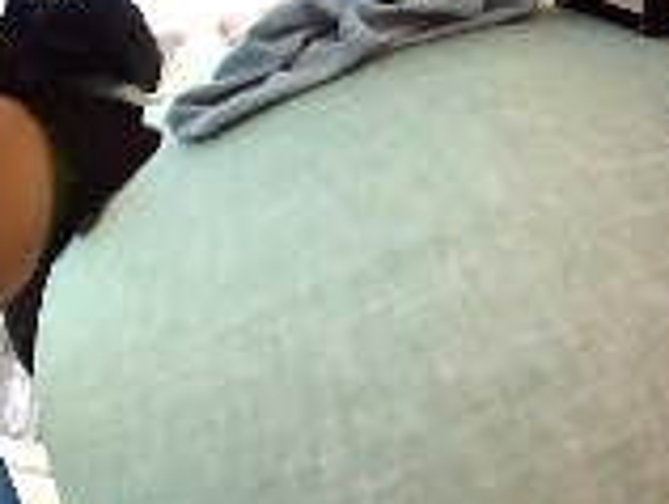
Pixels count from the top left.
Figure out whether the spot at (450, 459) or the spot at (510, 82) is nearer the camera. Format: JSON

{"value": "spot at (450, 459)"}

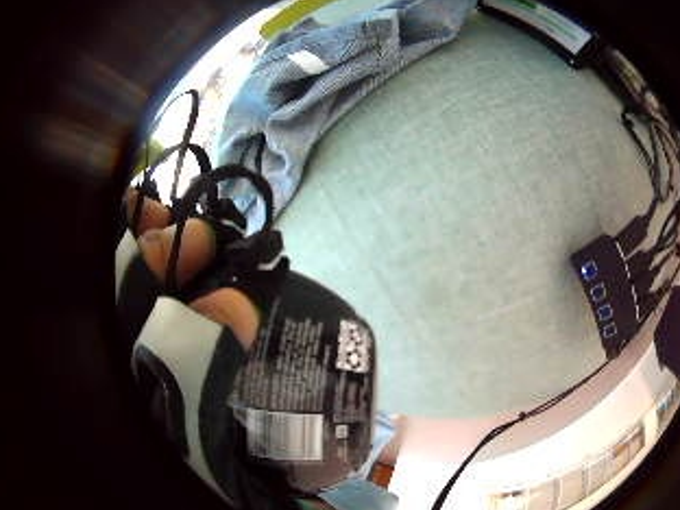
Figure out whether the spot at (471, 197) or the spot at (436, 367) is nearer the camera. Format: JSON

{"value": "spot at (471, 197)"}

